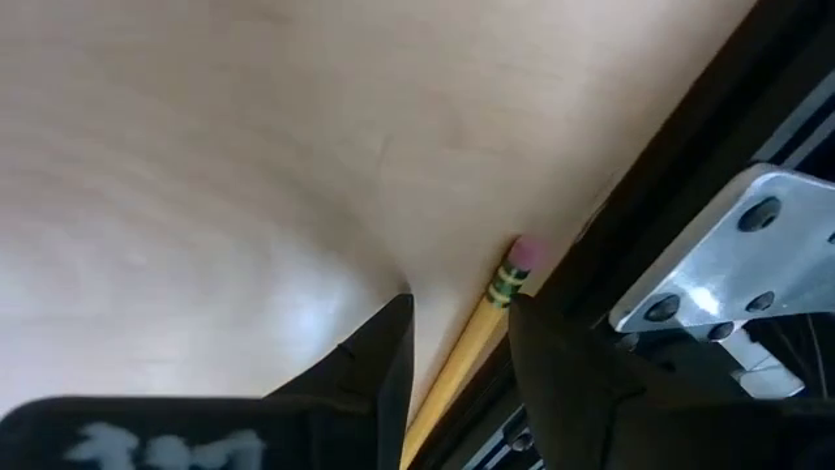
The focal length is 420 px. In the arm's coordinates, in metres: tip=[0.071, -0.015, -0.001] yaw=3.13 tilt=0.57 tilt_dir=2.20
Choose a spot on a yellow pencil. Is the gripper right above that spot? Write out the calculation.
Yellow pencil: pixel (485, 324)
Going straight down, the gripper lands at: (452, 294)
Error right in the picture ≈ 0.009 m
Error up in the picture ≈ -0.012 m
Picture right, in the arm's axes = (cos(yaw), sin(yaw)) = (cos(3.13), sin(3.13)) = (-1.000, 0.012)
Picture up, in the arm's axes = (-sin(yaw), cos(yaw)) = (-0.012, -1.000)
Move = error right × picture right + error up × picture up = 0.009 × (-1.000, 0.012) + (-0.012) × (-0.012, -1.000) = (-0.009, 0.012) m
New position = tip + move = (0.071, -0.015) + (-0.009, 0.012) = (0.062, -0.003) m
Length of the move = √((-0.009)² + 0.012²) = 0.015 m
Lined up (within 0.02 m)? 0.015 < 0.02, so yes
